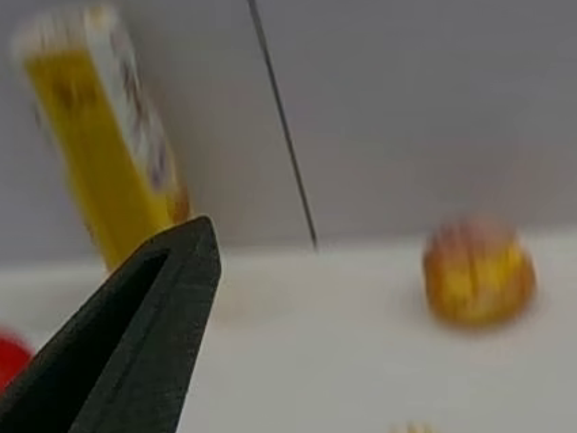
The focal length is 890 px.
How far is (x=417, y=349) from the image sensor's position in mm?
596

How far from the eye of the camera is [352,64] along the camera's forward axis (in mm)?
608

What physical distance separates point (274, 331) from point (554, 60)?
0.273 meters

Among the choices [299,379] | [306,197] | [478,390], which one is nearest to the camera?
[478,390]

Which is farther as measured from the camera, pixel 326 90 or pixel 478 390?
pixel 326 90

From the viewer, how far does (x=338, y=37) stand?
1.963ft

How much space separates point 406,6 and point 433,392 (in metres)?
0.249

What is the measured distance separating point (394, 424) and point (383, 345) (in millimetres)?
77

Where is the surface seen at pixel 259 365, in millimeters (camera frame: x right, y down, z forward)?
(-18, 103, 619)

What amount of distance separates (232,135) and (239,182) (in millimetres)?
41

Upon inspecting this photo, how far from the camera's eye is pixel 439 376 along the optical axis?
0.567 meters

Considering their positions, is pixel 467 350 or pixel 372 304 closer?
pixel 467 350

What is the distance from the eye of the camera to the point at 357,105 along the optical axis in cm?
62.6

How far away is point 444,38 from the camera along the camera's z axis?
58.4cm

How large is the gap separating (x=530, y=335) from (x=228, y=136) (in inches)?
10.14

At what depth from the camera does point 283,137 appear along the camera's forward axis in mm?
653

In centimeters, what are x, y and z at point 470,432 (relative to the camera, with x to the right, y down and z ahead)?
(10.9, 13.0, 51.9)

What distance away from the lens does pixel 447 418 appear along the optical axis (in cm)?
53.5

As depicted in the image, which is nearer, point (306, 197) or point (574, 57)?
point (574, 57)

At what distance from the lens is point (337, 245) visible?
705mm

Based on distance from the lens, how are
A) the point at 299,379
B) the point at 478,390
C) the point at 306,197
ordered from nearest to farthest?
the point at 478,390, the point at 299,379, the point at 306,197

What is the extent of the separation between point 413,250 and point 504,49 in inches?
7.15

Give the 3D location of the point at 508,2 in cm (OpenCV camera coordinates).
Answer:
(14.1, -13.7, 56.1)
